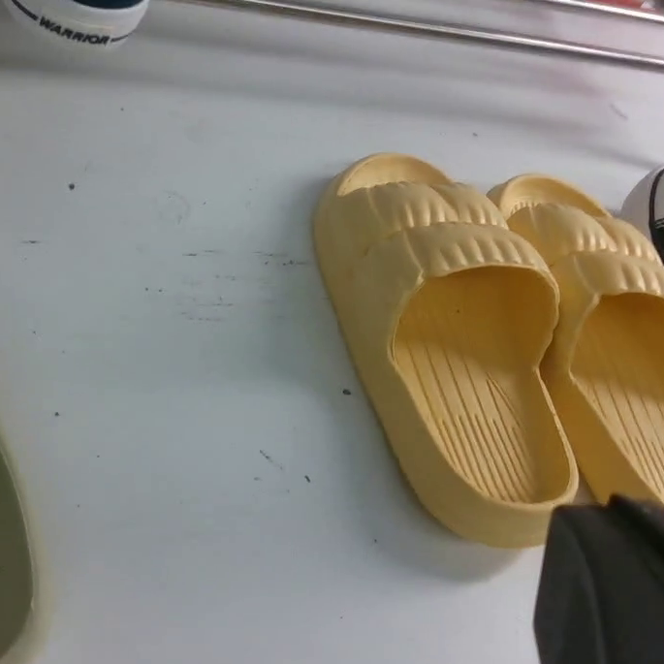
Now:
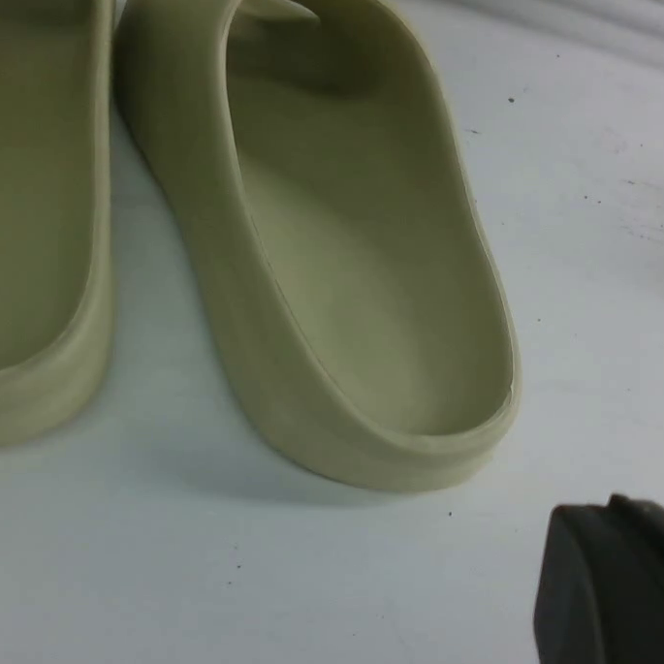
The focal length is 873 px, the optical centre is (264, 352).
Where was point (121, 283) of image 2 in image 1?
out of view
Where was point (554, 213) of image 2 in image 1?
[117, 318]
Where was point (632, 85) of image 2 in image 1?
[200, 125]
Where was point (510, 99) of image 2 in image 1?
[73, 183]
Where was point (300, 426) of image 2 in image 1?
out of view
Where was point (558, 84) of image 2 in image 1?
[124, 148]
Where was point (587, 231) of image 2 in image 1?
[149, 329]
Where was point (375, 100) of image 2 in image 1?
out of view
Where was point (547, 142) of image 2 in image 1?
[111, 228]
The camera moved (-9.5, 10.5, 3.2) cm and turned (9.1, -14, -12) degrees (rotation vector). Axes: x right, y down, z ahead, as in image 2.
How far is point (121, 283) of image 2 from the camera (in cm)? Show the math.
In image 1: out of view, so can't triangulate
Estimated depth ≈ 27.4 cm
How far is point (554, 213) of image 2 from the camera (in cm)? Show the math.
In image 1: (117, 318)
Lens distortion: small
Corrected for the turn = (117, 318) rotated by (-9.1, 14, 12) degrees = (326, 449)
Parallax in y = 449 − 213 = 236 px
Pixels from centre = 449 − 352 = 97 px
Depth = (focal length × move down − pixels from centre × move ahead) ÷ parallax = (873 × 10.5 − 97 × 3.2) ÷ 236 = (9166.5 − 310.4) ÷ 236 = 8856.1 ÷ 236 = 37.5 cm
